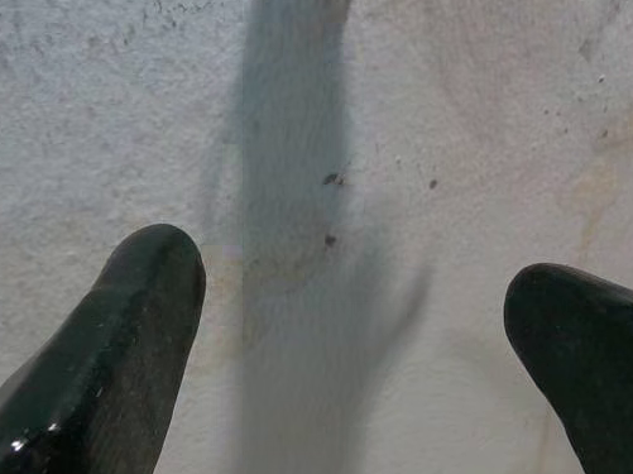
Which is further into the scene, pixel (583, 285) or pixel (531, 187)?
pixel (531, 187)
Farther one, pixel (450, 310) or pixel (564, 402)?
pixel (450, 310)
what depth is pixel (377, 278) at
approximately 22.3 cm
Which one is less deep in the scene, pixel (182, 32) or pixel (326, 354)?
pixel (182, 32)
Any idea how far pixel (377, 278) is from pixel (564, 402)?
approximately 14.1 cm
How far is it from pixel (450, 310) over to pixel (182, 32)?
approximately 18.3 cm
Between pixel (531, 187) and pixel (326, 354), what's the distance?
approximately 12.6 cm
